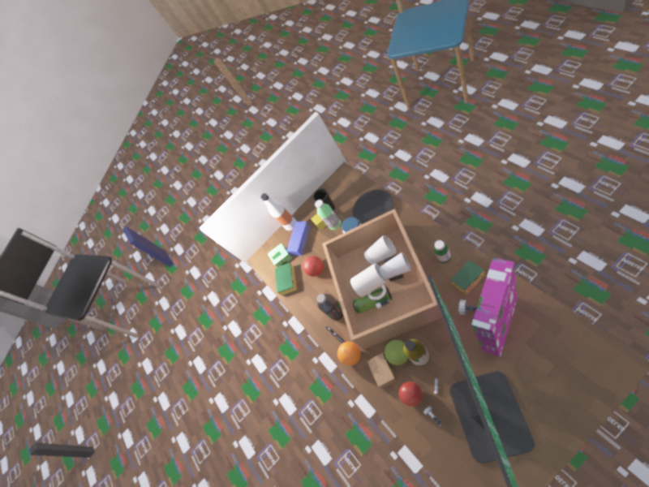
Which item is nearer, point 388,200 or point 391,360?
point 391,360

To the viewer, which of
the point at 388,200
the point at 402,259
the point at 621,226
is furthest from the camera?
the point at 621,226

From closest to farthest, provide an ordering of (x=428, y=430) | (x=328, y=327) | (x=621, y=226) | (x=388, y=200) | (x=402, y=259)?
(x=428, y=430) → (x=402, y=259) → (x=328, y=327) → (x=388, y=200) → (x=621, y=226)

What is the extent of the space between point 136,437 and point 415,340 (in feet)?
6.883

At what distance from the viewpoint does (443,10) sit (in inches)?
96.56

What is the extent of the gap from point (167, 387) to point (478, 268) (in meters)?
2.108

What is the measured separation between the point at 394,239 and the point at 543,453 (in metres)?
0.814

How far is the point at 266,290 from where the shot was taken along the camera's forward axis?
2.609 meters

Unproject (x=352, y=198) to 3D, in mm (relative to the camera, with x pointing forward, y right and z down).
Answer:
(1752, 120, -193)

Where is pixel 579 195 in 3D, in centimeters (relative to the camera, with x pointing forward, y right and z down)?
(207.4, 129.5, -24.5)

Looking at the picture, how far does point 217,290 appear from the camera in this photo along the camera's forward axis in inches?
109.55

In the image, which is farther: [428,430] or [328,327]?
[328,327]

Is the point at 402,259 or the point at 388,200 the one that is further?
the point at 388,200

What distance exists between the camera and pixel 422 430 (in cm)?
122.8

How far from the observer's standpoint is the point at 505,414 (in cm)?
115.1

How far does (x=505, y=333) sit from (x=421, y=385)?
305 millimetres

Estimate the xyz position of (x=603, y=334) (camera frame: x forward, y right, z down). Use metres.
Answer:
(1.152, 0.788, 0.255)

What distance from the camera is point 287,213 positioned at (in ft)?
5.738

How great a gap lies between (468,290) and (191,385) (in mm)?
1875

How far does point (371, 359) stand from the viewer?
136.0 cm

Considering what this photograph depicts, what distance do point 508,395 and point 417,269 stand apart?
1.621 feet

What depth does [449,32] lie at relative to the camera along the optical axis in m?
2.347

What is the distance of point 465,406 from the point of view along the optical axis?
120.2 cm
